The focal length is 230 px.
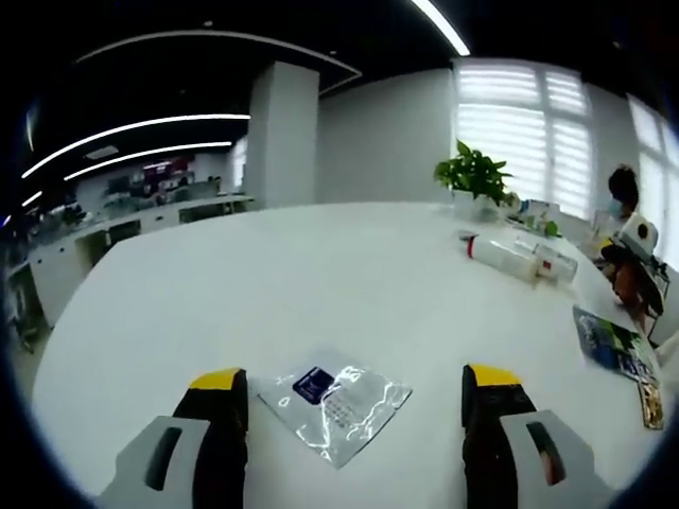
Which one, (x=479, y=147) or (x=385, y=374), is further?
(x=479, y=147)

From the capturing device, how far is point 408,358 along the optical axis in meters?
0.140

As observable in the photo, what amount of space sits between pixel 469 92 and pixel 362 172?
1887 millimetres

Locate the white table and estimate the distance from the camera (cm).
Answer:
(265, 276), 25.8 cm

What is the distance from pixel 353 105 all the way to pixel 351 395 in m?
3.713

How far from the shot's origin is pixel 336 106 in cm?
299.7

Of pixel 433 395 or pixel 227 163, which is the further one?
pixel 227 163

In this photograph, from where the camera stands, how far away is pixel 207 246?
371 mm

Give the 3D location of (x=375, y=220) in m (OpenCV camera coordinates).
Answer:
(0.074, -0.147, 0.674)

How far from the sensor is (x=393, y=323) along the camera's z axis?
0.179 meters

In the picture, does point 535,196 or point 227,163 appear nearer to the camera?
point 535,196

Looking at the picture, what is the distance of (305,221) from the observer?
61.4cm

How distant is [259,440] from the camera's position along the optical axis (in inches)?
3.08

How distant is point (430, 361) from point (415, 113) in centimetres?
300.6

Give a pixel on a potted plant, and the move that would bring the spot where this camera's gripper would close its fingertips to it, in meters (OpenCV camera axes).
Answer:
(472, 175), offset (0.543, -0.462, 0.707)

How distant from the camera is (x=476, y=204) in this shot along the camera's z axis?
0.863 meters

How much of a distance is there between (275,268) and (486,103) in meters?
2.839

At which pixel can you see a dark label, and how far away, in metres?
[313,385], 0.118 metres

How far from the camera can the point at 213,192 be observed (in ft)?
9.812

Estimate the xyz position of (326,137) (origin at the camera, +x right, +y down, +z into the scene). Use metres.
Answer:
(-0.412, -2.195, 3.303)
